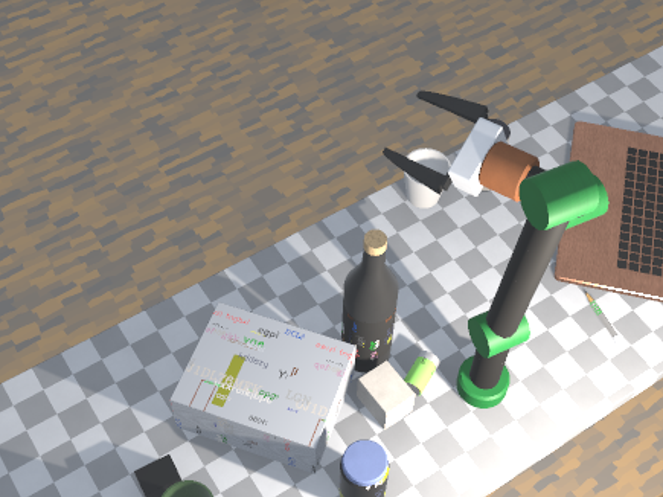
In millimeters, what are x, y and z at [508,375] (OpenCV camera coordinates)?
(262, 189, 1478)

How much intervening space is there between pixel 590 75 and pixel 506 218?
126.1 cm

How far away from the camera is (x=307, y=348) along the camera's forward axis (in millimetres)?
1435

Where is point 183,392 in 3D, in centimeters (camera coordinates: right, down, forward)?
(-20.4, 19.9, 139.4)

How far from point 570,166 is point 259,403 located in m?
0.566

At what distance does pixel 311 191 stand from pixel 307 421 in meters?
1.230

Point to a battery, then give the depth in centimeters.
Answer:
(421, 372), 148.1 centimeters

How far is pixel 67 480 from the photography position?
141.6cm

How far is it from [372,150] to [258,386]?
131.6 cm

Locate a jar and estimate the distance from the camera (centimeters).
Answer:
[363, 476], 130.9 centimeters

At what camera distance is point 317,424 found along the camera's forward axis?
1369 millimetres

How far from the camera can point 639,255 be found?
1.629 meters

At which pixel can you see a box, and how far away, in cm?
(386, 395), 143.3 cm

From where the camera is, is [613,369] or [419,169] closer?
[419,169]

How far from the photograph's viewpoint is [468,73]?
2.781 meters

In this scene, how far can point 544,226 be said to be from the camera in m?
1.057

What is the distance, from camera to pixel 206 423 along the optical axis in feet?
4.625

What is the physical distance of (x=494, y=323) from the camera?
1312 mm
